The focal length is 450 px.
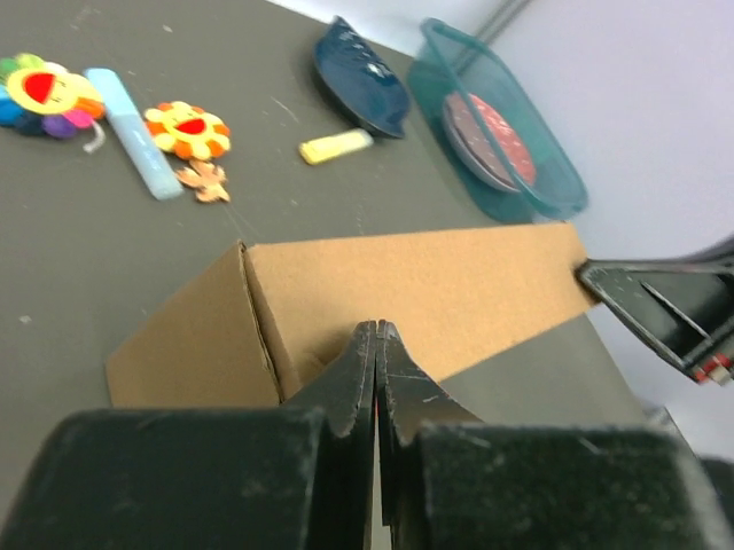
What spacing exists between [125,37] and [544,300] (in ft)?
1.403

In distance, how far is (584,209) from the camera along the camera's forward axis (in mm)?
696

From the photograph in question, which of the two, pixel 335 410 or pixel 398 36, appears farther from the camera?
pixel 398 36

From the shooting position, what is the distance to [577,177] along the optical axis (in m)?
0.747

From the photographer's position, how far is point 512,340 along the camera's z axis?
208mm

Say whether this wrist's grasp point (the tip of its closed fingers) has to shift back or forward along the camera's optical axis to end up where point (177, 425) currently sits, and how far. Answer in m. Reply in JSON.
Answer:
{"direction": "back", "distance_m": 0.116}

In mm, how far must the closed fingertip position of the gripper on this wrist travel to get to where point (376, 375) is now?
47

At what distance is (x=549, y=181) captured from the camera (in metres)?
0.761

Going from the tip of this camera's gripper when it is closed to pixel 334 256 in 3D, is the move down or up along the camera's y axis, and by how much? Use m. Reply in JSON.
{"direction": "up", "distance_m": 0.026}

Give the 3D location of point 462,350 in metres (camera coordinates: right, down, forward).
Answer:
(0.036, 0.030, 0.181)

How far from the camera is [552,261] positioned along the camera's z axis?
0.897 ft

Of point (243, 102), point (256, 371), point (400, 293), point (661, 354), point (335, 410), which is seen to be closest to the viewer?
point (335, 410)

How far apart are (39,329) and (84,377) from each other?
3.8cm

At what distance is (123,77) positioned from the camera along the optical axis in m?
0.382

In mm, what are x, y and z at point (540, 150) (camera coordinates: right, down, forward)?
(294, -220, 780)

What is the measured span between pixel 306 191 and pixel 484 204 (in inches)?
12.31

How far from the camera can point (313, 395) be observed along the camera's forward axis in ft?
0.282

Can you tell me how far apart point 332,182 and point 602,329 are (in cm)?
53.4

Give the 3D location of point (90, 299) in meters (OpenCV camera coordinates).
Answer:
(-0.178, 0.015, 0.280)

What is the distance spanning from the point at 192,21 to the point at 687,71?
26.33 inches

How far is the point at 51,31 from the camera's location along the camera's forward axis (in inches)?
14.18

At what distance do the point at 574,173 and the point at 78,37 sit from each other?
2.285 feet

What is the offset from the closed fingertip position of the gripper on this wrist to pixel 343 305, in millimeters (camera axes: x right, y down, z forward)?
(-11, -9, 1)

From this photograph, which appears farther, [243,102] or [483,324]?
[243,102]

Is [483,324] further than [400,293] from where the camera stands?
Yes

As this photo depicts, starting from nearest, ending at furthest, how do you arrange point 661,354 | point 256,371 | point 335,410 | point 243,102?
point 335,410, point 256,371, point 661,354, point 243,102

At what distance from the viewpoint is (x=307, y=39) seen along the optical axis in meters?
0.603
